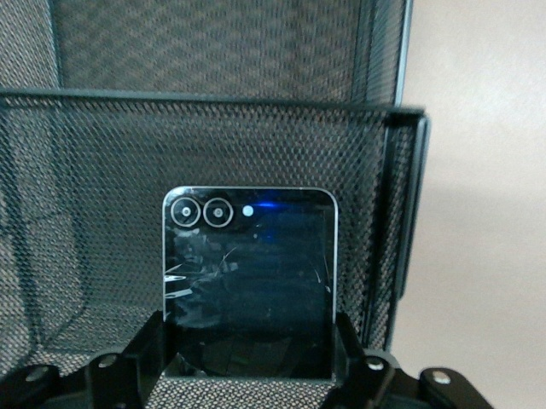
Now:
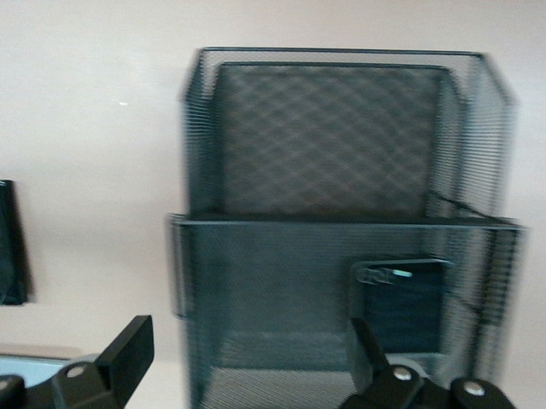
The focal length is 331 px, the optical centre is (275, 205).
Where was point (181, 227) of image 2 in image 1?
out of view
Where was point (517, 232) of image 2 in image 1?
[417, 125]
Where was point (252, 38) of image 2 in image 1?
out of view
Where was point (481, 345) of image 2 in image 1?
[372, 334]
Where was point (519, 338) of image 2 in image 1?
[474, 328]
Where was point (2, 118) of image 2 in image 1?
out of view
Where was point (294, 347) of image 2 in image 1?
hidden
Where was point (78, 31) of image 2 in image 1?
out of view
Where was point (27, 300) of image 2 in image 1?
out of view
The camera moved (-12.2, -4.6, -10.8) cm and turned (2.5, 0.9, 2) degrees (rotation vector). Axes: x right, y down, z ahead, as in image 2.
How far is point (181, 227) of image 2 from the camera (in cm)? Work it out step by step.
Match in image 1: out of view, so can't triangulate
Estimated depth ~ 23.6 cm
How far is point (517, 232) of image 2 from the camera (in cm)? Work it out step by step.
Match in image 1: (417, 125)
Lens distortion: small
With the camera's turn undone = (417, 125) rotated by (-2.5, -0.9, -2) degrees = (407, 136)
Parallax in x = 407 - 517 = -110 px
Pixels from centre = 407 - 275 = 132 px
Depth = (focal length * move right - pixels from centre * move ahead) / parallax = (331 * (-12.2) - 132 * (-10.8)) / (-110) = (-4038.2 - (-1425.6)) / (-110) = -2612.6 / (-110) = 23.8 cm
